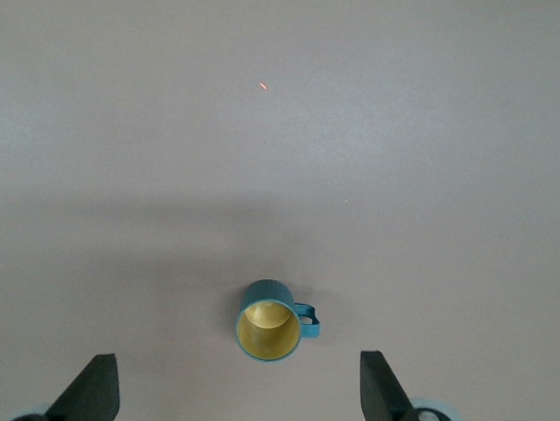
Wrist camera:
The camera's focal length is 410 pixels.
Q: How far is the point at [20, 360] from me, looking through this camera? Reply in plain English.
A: In camera coordinates, the point at [20, 360] has a depth of 60.3 cm.
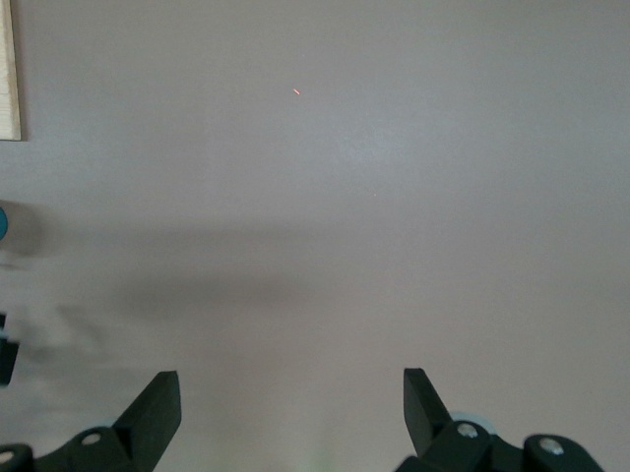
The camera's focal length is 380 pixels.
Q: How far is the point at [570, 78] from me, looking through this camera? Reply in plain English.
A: In camera coordinates, the point at [570, 78] has a depth of 56.9 cm.
